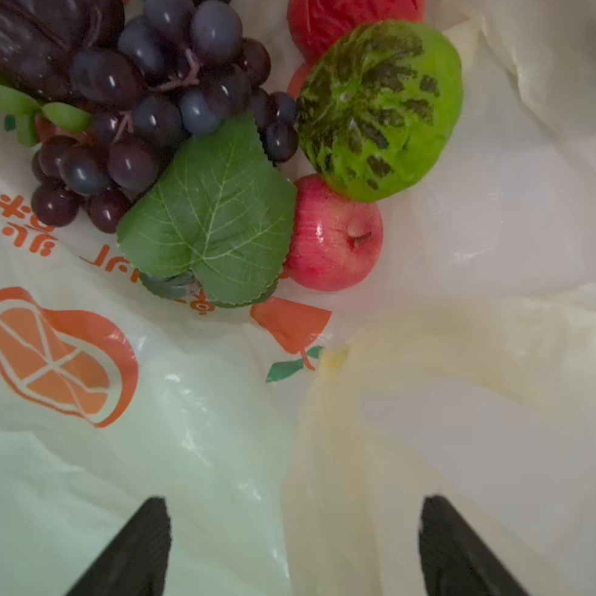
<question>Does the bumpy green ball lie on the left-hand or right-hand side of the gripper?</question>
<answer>Right.</answer>
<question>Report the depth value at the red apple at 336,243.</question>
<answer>Roughly 20.5 cm.</answer>
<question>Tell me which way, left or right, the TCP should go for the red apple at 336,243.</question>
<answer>Right.</answer>
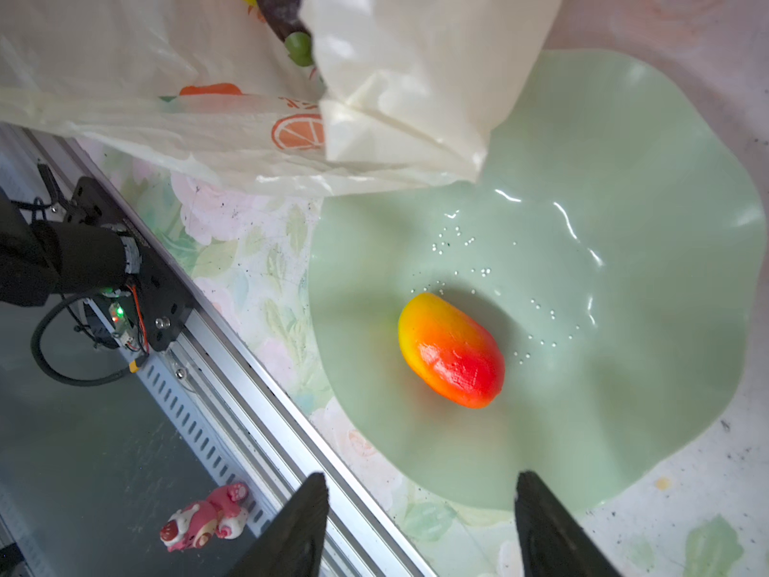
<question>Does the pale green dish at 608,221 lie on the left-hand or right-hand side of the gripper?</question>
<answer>Right.</answer>
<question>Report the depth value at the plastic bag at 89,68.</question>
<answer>Roughly 17.7 cm.</answer>
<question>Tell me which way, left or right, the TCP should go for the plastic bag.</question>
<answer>Left.</answer>
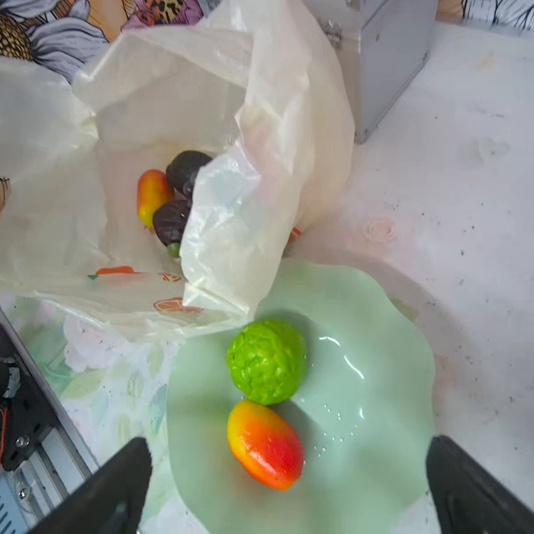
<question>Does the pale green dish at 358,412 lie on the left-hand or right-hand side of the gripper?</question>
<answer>Right.</answer>
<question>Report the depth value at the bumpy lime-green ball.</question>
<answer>Roughly 25.1 cm.</answer>
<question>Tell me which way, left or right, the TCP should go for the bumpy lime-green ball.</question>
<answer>Left.</answer>
